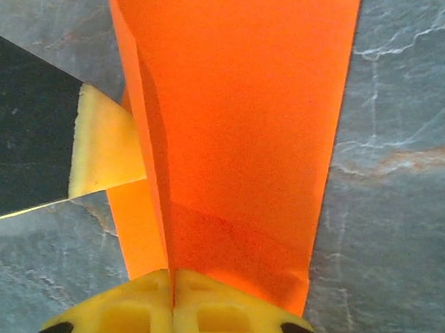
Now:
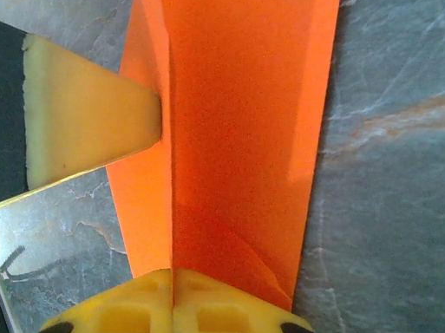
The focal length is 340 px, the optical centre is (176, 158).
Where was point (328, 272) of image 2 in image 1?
[342, 275]
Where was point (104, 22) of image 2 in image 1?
hidden
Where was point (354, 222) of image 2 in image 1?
[373, 235]
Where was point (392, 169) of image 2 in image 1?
[414, 196]
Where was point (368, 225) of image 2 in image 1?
[386, 239]
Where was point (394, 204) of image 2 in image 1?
[412, 224]
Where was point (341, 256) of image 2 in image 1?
[357, 262]
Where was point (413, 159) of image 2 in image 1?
[434, 190]
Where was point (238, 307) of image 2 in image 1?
on the gripper
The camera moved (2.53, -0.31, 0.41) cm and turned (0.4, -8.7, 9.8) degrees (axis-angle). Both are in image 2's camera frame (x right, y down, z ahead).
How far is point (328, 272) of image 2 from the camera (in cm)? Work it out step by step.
In image 1: (342, 275)
Lens distortion: small
With the camera's turn undone = (342, 275) rotated by (-0.4, 8.7, -9.8) degrees = (432, 252)
Shift in x = 432 - 328 = 104 px
Pixels from centre = 432 - 176 = 256 px
Depth = (focal length · move right - pixels from centre · move ahead) / shift = (340 · 2.53 - 256 · 0.41) / 104 = (860.2 - 104.96) / 104 = 755.24 / 104 = 7.3 cm
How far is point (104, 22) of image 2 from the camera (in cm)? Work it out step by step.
In image 1: hidden, so can't triangulate
Estimated depth ≈ 16.9 cm
